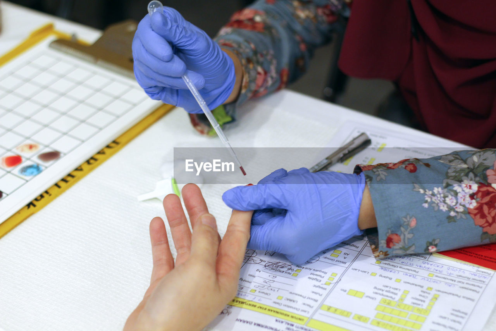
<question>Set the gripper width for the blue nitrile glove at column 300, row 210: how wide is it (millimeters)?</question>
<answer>100 millimetres</answer>
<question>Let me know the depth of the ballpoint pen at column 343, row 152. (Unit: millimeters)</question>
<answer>778 millimetres</answer>
